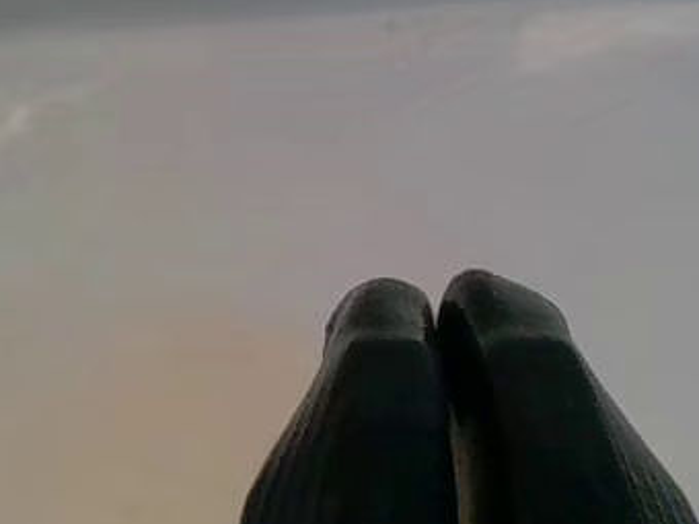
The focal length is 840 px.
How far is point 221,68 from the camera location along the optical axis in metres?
0.27

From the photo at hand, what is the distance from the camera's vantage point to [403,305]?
0.09 m

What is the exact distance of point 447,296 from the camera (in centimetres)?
9.9

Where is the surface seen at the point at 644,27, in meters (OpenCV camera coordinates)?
(0.081, -0.064, 0.224)

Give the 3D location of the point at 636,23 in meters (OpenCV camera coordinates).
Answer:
(0.079, -0.065, 0.225)

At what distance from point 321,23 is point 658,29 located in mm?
101

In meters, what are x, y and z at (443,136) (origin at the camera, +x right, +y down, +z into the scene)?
(0.025, -0.033, 0.220)

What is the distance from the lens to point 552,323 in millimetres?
85

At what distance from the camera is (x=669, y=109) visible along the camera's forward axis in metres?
0.20

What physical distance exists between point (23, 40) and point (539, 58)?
0.619ft

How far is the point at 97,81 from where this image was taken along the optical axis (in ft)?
0.94

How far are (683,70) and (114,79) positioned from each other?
18.2 centimetres

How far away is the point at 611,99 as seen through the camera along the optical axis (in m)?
0.21

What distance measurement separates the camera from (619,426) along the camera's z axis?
72mm

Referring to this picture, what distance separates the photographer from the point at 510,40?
0.777 feet
